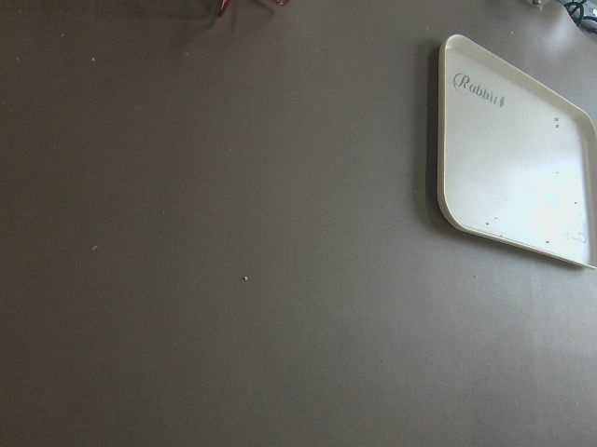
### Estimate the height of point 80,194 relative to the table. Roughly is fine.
0 centimetres.

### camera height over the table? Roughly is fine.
28 centimetres.

